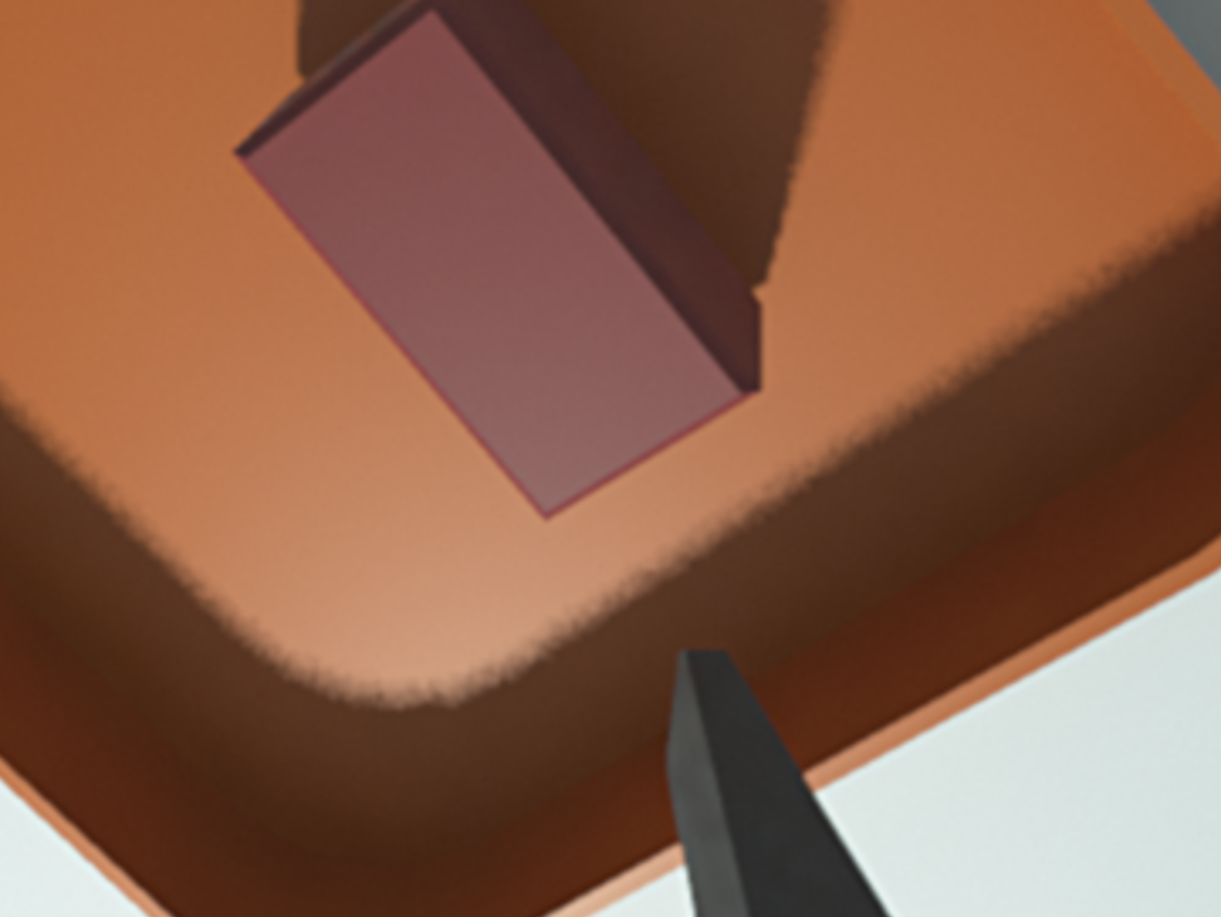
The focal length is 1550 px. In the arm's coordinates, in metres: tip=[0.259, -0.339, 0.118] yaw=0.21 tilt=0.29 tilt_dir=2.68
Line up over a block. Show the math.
Block: pixel (512, 238)
Where the gripper would land: (375, 289)
Error right in the image: about 0.020 m
Error up in the image: about 0.017 m
Image right, in the arm's axes = (cos(yaw), sin(yaw)) = (cos(0.21), sin(0.21)) = (0.978, 0.208)
Image up, in the arm's axes = (-sin(yaw), cos(yaw)) = (-0.208, 0.978)
Move = error right * image right + error up * image up = 0.020 * (0.978, 0.208) + 0.017 * (-0.208, 0.978) = (0.016, 0.021) m
Target = tip + move = (0.259, -0.339) + (0.016, 0.021) = (0.275, -0.318) m
Length of the move = sqrt(0.016^2 + 0.021^2) = 0.026 m
Lined up before the move (within 0.02 m)? 0.026 >= 0.02, so no
